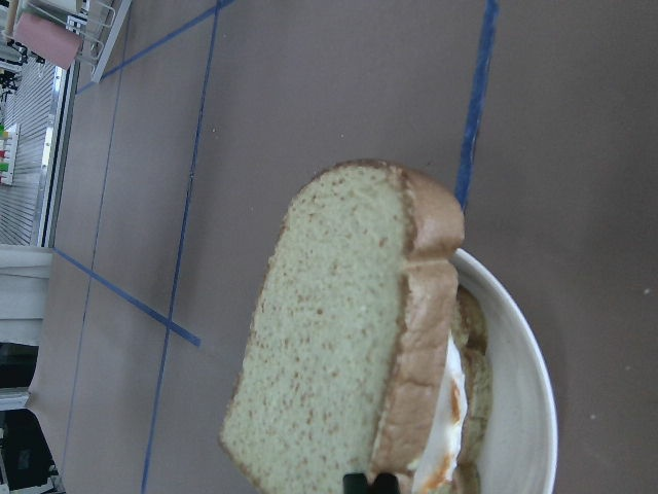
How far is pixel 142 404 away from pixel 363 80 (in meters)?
0.521

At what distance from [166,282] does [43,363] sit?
2.529 ft

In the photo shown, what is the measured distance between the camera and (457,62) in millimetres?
300

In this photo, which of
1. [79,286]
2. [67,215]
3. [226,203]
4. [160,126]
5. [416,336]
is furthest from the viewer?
[67,215]

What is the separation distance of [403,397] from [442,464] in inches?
4.82

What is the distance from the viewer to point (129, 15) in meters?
0.918

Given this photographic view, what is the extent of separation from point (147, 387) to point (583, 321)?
56.8 centimetres

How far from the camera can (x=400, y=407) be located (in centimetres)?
13.6

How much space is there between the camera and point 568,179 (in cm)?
23.9

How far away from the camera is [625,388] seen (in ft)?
0.687

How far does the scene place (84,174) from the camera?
1053 mm

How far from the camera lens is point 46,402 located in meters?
1.089

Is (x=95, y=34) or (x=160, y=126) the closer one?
(x=160, y=126)

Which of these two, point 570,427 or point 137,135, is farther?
point 137,135

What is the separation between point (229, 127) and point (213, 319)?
21.5 centimetres

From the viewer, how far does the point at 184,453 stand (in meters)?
0.531

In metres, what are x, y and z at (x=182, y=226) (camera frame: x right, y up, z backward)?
(-0.188, 0.024, -0.606)

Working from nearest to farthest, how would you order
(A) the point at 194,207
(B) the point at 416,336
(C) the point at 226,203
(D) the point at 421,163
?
(B) the point at 416,336 < (D) the point at 421,163 < (C) the point at 226,203 < (A) the point at 194,207

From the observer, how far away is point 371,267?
0.147 metres

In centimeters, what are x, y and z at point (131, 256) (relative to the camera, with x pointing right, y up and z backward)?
(-31.4, -1.8, -74.9)

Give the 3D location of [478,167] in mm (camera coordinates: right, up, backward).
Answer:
(87, 46, -280)

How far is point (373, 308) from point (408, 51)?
0.249 m
